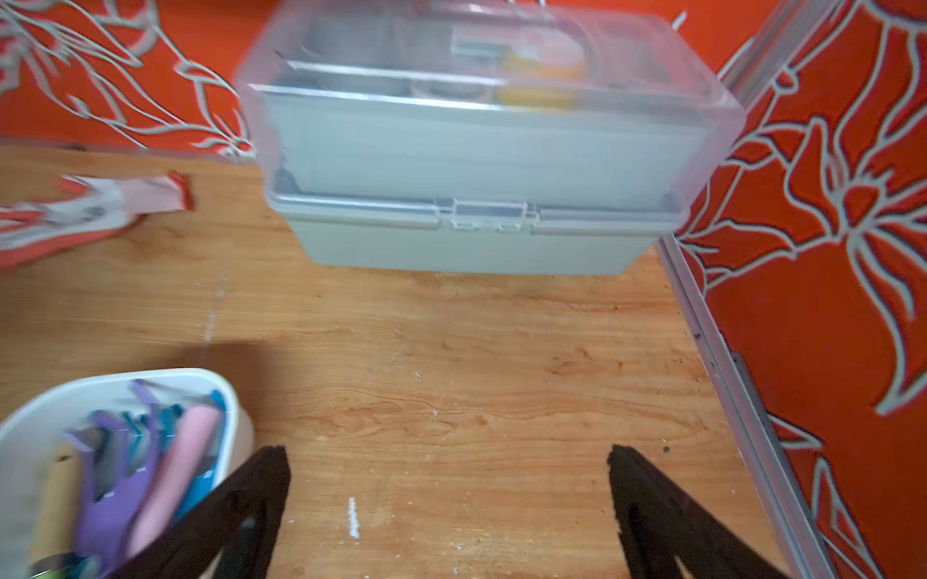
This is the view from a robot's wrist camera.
(1) Find the gripper displacement, left-right and up-down in the camera view, that aligns it with the storage box seen at column 497, row 137.
Solution: 36 millimetres to the right / 67 millimetres up
(2) what's the forward distance to the pink handle from the fingertips along the approach axis
Solution: about 124 millimetres
(3) Sideways adjustment for the pink handle?
Solution: 209 millimetres to the left
